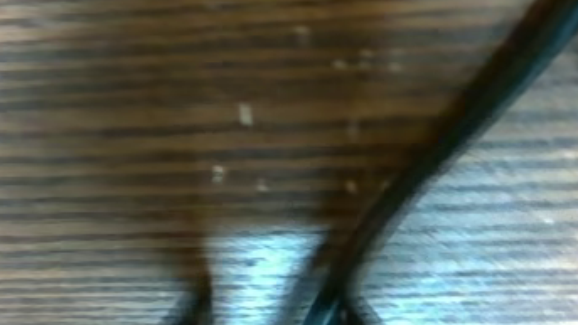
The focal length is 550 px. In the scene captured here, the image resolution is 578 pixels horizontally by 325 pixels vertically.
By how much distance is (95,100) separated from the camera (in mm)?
79

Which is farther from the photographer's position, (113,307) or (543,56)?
(113,307)

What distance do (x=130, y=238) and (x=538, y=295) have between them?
70mm

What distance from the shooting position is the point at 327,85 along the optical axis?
0.08 meters

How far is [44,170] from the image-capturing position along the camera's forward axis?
0.09m

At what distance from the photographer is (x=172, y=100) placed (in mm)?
78

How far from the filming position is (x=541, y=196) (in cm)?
8.6

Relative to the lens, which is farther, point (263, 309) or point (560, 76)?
point (263, 309)

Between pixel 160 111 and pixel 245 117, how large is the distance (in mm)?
12

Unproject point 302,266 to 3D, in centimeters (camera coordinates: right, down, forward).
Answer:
(0.2, 1.7, 9.3)

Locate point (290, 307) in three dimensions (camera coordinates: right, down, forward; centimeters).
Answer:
(0.0, 2.5, 9.7)

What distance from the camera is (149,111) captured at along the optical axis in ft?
0.26

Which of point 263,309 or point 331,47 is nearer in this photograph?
point 331,47

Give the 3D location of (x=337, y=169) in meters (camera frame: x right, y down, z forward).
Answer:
(0.007, 0.001, 0.084)

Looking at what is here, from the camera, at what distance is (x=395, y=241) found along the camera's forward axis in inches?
3.56

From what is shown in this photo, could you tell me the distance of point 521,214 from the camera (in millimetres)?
88

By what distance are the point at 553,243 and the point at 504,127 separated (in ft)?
0.08

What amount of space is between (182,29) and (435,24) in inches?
1.34

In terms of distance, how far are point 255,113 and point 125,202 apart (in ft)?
0.09

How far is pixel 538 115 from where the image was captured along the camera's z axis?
79mm
